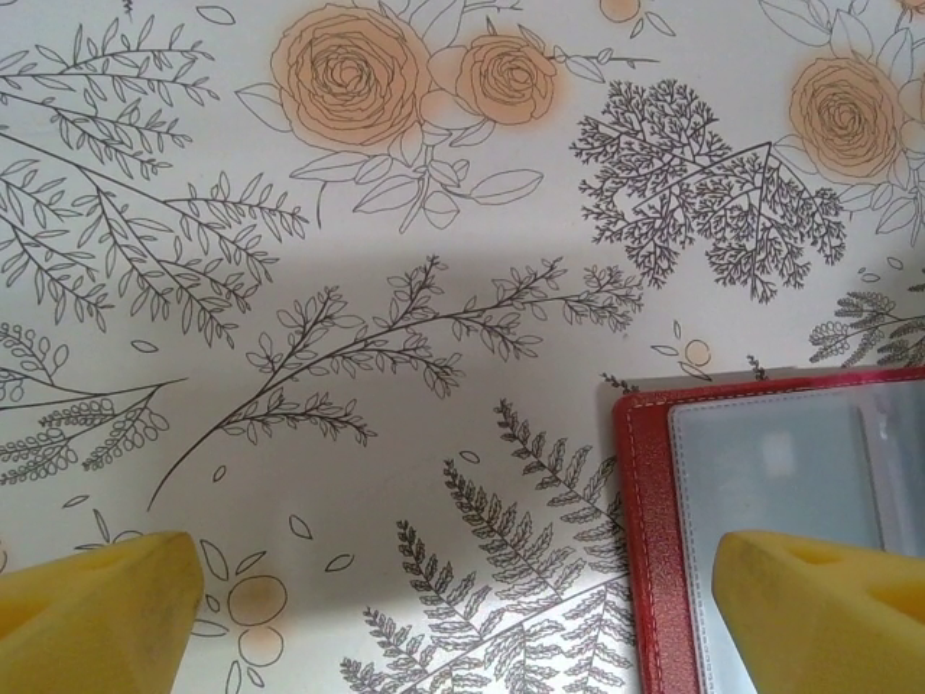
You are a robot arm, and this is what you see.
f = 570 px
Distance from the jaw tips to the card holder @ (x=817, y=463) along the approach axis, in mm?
51 millimetres.

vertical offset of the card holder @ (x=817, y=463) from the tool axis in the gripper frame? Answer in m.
0.021 metres down.

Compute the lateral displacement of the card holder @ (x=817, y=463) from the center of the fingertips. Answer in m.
0.091 metres to the right.

